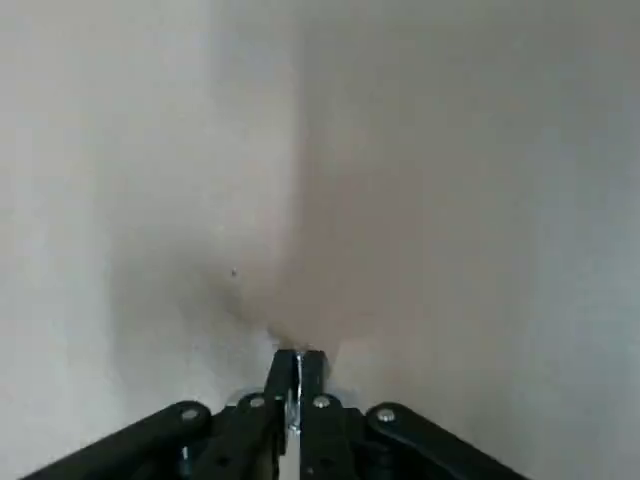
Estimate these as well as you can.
<question>How far away from the viewer does the spot at (467,290) sit?</question>
<answer>That's 164 millimetres.</answer>
<question>Can you tell if the spot at (378,375) is more than 200 millimetres away from the camera?</question>
<answer>no</answer>
<question>Estimate the distance that separates the spot at (467,290) and the spot at (378,375).</question>
<answer>About 54 millimetres.</answer>
<question>Range to the spot at (570,307)?</question>
<answer>Around 167 millimetres.</answer>
<question>Say the depth of the spot at (289,56).</question>
<answer>Roughly 145 millimetres from the viewpoint.</answer>
<question>distance the spot at (579,220) and the spot at (289,56)</question>
<answer>It comes to 134 millimetres.</answer>
